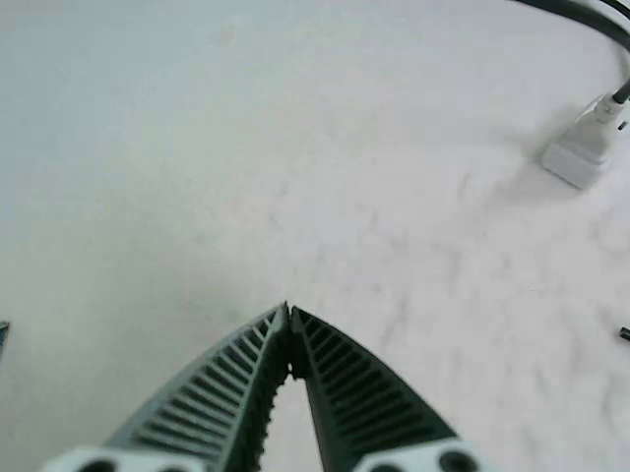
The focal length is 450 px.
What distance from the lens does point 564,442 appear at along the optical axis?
0.556ft

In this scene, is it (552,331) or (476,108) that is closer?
(552,331)

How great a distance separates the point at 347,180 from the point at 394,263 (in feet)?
0.160

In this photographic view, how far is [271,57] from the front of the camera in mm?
267

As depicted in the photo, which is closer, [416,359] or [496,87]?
[416,359]

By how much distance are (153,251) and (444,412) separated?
0.491 ft

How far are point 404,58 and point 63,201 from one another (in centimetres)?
20.1

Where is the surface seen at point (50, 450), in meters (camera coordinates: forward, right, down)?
(0.185, -0.105, 0.091)

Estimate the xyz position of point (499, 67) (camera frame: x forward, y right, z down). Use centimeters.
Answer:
(24.2, 10.5, -8.8)

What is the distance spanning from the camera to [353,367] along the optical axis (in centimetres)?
9.9

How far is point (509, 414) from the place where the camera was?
175mm

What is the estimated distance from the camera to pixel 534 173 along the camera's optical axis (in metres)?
0.214

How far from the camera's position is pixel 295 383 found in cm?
18.7

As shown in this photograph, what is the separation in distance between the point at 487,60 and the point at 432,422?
8.67 inches

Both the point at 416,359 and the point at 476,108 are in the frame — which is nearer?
the point at 416,359

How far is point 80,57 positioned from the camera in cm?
28.1

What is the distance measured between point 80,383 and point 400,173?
17.6 centimetres

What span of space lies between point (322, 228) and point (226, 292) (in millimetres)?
54

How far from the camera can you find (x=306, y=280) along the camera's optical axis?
8.08 inches

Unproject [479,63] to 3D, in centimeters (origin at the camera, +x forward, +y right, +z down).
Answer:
(24.5, 9.5, -9.1)

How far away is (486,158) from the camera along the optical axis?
0.724ft
